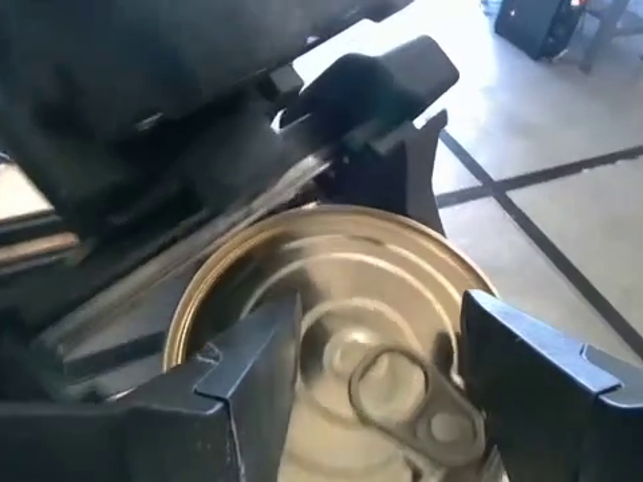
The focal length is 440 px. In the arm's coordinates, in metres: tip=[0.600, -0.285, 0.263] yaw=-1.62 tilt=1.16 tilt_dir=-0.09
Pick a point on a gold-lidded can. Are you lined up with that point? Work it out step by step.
Gold-lidded can: at (327, 261)
Spot straight below the gripper: (390, 327)
Gap right in the image ≈ -0.017 m
Gap up in the image ≈ 0.016 m
Image right, in the arm's axes = (cos(yaw), sin(yaw)) = (cos(-1.62), sin(-1.62)) = (-0.049, -0.999)
Image up, in the arm's axes = (-sin(yaw), cos(yaw)) = (0.999, -0.049)
Move = gap right × image right + gap up × image up = -0.017 × (-0.049, -0.999) + 0.016 × (0.999, -0.049) = (0.017, 0.016) m
Goal = tip + move = (0.600, -0.285) + (0.017, 0.016) = (0.617, -0.269) m
Distance to move = √(0.017² + 0.016²) = 0.023 m
Lined up (within 0.02 m)? 0.023 ≥ 0.02, so no
